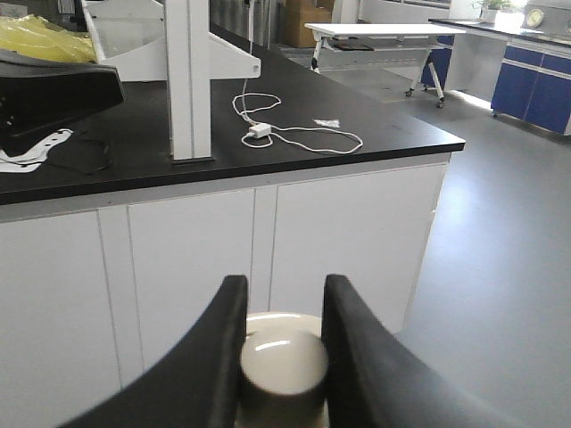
The spot at x=98, y=12 appears at a camera distance of 67.1 in.
The distance separating the spot at x=67, y=123 and the spot at x=98, y=12 is roughly 65.8 in.
Relative to the camera, the spot at x=453, y=210 sits at a depth of 99.1 in.
From where the picture was taken, the spot at x=422, y=187 is about 48.5 in away.
Measured in 3D, the distance from the spot at x=94, y=247 to the spot at x=422, y=187 is 33.4 in.
